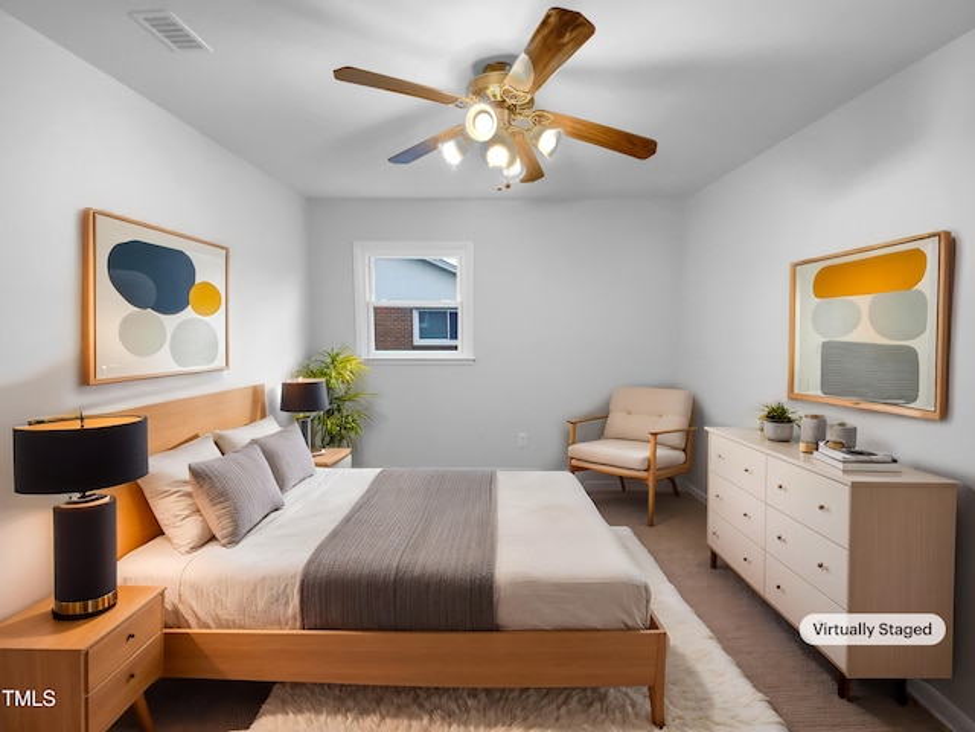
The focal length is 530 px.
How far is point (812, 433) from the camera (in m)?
2.672
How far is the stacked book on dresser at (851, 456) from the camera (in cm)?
219.7
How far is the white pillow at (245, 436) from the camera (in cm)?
301.8
